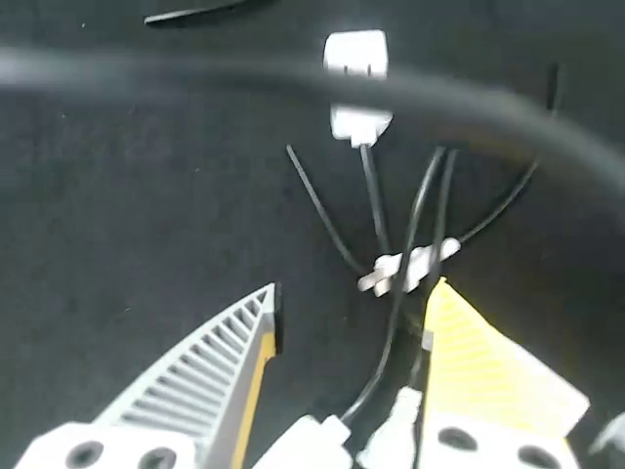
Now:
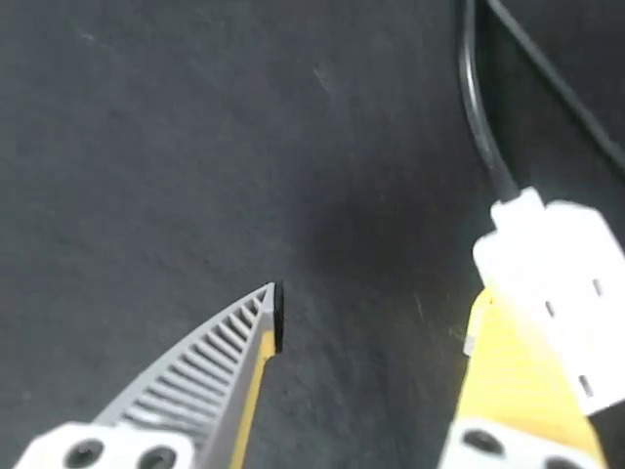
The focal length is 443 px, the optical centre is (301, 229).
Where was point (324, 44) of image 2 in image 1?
[209, 159]
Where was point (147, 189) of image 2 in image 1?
[70, 214]
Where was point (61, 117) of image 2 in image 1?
[24, 156]
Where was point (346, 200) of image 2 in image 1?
[200, 248]
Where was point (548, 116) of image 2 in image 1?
[319, 226]
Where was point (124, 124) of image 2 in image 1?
[68, 171]
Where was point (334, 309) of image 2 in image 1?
[176, 316]
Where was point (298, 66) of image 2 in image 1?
[191, 166]
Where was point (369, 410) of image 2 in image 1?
hidden
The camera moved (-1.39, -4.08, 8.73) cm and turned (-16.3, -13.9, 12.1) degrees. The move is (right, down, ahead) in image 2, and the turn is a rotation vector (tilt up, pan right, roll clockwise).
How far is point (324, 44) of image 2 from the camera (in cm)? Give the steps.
Match in image 1: (209, 159)
Lens distortion: small
Without the rotation = (209, 159) rotated by (16.3, 13.9, -12.1) degrees = (287, 35)
Shift in x = 287 − 324 = -37 px
Pixels from centre = 287 − 301 = -14 px
Depth = (focal length × move right − pixels from centre × move ahead) ÷ shift = (443 × (-1.39) − (-14) × 8.73) ÷ (-37) = (-615.77 − (-122.22)) ÷ (-37) = -493.55 ÷ (-37) = 13.3 cm
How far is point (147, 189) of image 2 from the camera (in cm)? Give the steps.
Match in image 1: (70, 214)
Lens distortion: small
Without the rotation = (70, 214) rotated by (16.3, 13.9, -12.1) degrees = (177, 127)
Shift in y = 127 − 189 = -62 px
Pixels from centre = 127 − 229 = -102 px
Depth = (focal length × move down − pixels from centre × move ahead) ÷ shift = (443 × (-4.08) − (-102) × 8.73) ÷ (-62) = (-1807.44 − (-890.46)) ÷ (-62) = -916.98 ÷ (-62) = 14.8 cm
